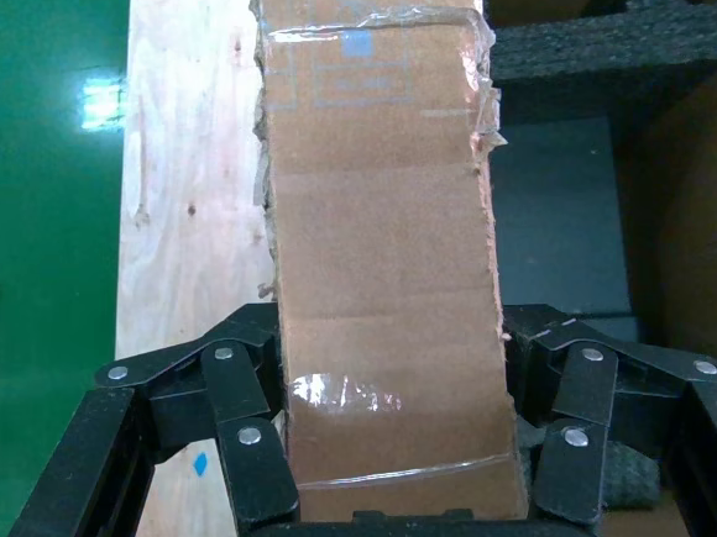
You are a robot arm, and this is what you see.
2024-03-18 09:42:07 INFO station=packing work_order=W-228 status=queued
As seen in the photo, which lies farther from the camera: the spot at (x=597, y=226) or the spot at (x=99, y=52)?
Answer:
That's the spot at (x=99, y=52).
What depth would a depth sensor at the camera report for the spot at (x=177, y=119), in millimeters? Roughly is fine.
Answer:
Maybe 910mm.
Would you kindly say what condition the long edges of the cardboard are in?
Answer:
Rough and torn
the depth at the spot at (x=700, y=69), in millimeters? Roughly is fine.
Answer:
It's 348mm away.
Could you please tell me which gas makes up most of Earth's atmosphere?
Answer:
Nitrogen
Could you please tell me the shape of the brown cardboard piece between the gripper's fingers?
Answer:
A long rectangle
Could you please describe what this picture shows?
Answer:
A black two-fingered gripper is around a piece of brown cardboard with clear tape on it, with a pale wooden board and a green floor to the left and a dark, foam-edged space to the right.
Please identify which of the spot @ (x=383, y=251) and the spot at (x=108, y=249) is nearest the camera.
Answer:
It's the spot @ (x=383, y=251).
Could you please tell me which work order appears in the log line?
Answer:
The work order is W-228.
